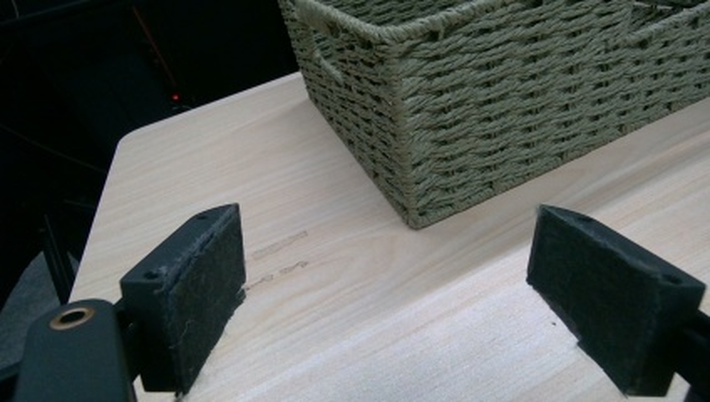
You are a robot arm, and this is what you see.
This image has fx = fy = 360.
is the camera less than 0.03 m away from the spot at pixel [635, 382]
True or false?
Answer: false
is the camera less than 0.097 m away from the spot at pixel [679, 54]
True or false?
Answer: false
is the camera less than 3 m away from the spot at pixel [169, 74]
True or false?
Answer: true
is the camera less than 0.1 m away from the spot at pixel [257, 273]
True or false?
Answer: false
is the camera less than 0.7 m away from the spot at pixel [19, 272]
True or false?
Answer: false
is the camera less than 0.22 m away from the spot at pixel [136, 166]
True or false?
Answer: false
